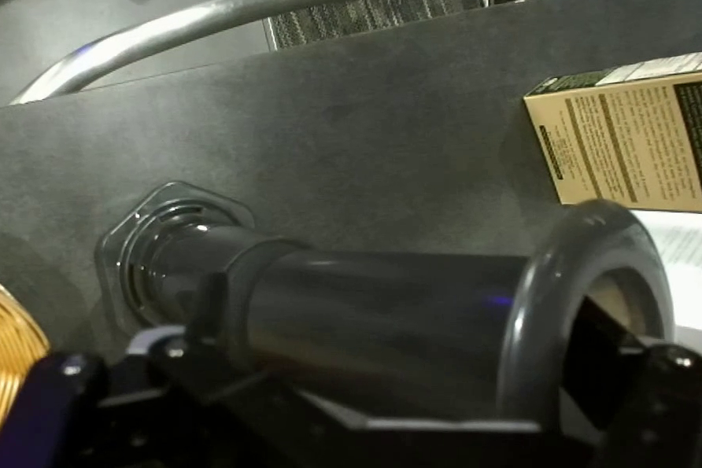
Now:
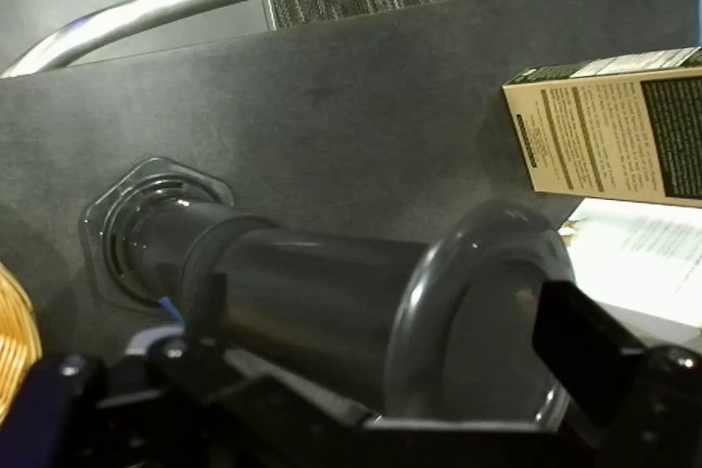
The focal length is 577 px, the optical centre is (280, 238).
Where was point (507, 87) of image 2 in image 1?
[528, 98]
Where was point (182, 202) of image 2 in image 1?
[202, 227]
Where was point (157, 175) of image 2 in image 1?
[175, 200]
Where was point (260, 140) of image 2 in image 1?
[280, 160]
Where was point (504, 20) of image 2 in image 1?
[521, 30]
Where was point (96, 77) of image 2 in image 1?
[109, 101]
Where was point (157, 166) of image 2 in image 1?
[174, 191]
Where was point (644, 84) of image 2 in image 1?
[677, 88]
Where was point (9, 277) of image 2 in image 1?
[22, 313]
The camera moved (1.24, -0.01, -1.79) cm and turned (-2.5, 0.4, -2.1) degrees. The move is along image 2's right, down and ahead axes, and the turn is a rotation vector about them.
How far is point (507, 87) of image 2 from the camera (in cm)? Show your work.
In image 1: (528, 98)
Lens distortion: small
Corrected for the turn = (528, 98) rotated by (2.5, -0.4, 2.1) degrees = (531, 81)
Disparity in x = 531 − 507 = 24 px
Pixels from centre = 531 − 280 = 251 px
Depth = (focal length × move right − pixels from centre × move ahead) ÷ disparity = (577 × 1.24 − 251 × (-1.79)) ÷ 24 = (715.48 − (-449.29)) ÷ 24 = 1164.77 ÷ 24 = 48.5 cm
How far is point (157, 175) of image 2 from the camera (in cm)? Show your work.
In image 1: (175, 200)
Lens distortion: small
Corrected for the turn = (175, 200) rotated by (2.5, -0.4, 2.1) degrees = (172, 171)
Disparity in x = 172 − 157 = 15 px
Pixels from centre = 172 − 280 = -108 px
Depth = (focal length × move right − pixels from centre × move ahead) ÷ disparity = (577 × 1.24 − (-108) × (-1.79)) ÷ 15 = (715.48 − 193.32) ÷ 15 = 522.16 ÷ 15 = 34.8 cm
